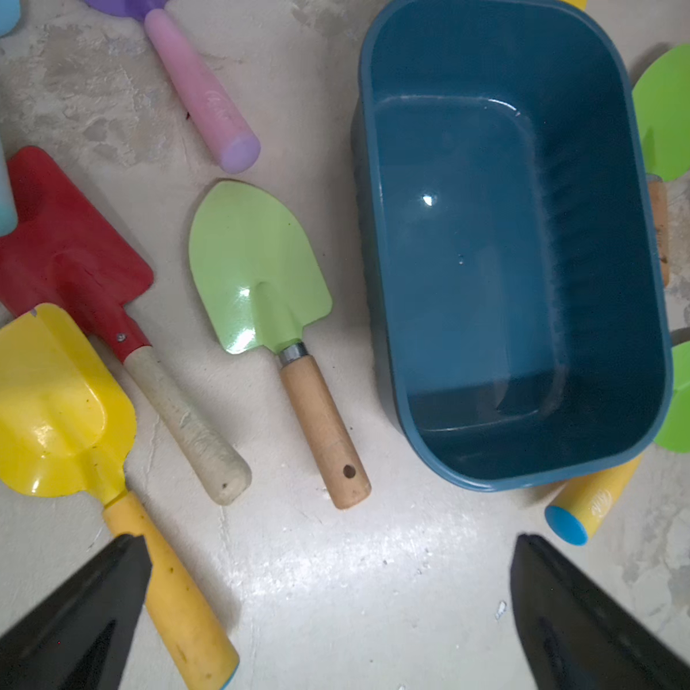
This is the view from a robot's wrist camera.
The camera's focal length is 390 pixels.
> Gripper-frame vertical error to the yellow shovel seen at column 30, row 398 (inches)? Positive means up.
-1.0
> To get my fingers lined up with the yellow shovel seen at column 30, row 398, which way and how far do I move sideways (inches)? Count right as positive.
-5.9
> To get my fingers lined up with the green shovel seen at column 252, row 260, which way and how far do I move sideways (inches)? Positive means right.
-1.9
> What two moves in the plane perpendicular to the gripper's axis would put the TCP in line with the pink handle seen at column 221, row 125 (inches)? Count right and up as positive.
(-2.3, 3.5)
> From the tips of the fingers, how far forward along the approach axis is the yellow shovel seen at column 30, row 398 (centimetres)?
9.5
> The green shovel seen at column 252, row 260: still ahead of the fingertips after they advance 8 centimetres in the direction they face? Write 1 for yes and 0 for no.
1
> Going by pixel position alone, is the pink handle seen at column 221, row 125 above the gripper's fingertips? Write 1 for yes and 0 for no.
1
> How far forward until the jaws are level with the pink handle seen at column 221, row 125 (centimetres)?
16.6
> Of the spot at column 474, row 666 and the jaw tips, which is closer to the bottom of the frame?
the spot at column 474, row 666
